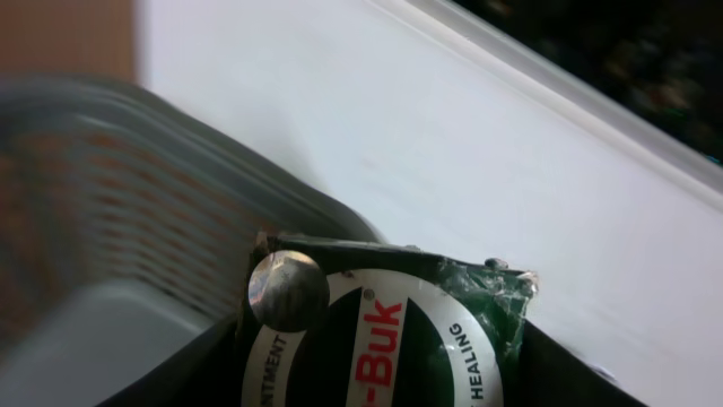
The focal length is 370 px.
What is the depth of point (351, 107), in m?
0.46
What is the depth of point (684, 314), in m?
0.50
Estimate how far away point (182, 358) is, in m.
0.07
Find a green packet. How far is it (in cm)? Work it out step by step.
Location: (408, 339)
Edge pixels: (238, 319), (521, 334)
Size in the image = sqrt((521 - 238)^2 + (334 - 319)^2) = 283 px
Actual size ≈ 5.8 cm
Depth = focal length * actual size / size in the image = 370 * 5.8 / 283 = 7.6 cm
